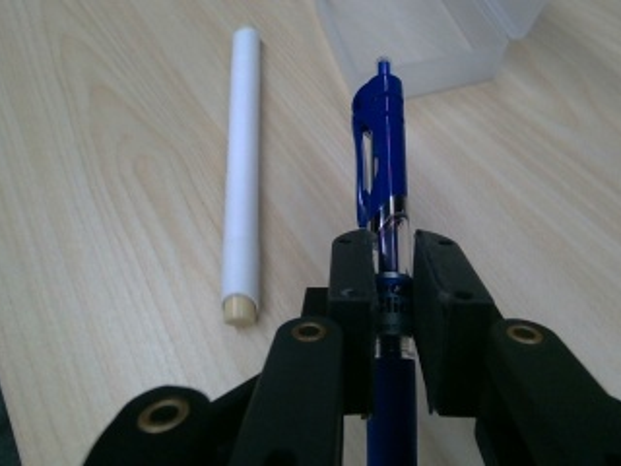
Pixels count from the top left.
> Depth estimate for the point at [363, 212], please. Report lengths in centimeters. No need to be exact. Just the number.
11
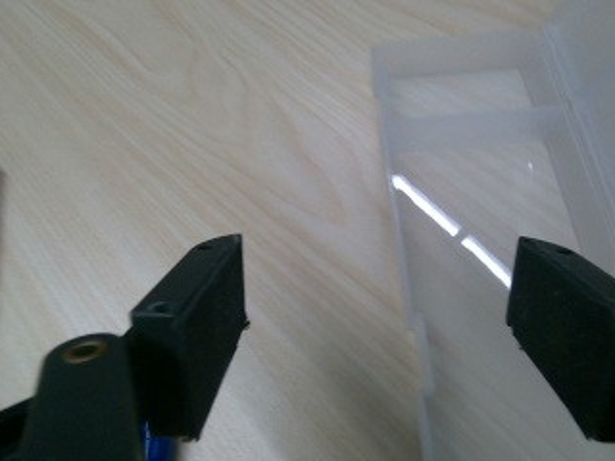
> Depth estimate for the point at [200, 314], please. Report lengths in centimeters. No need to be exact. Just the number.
7
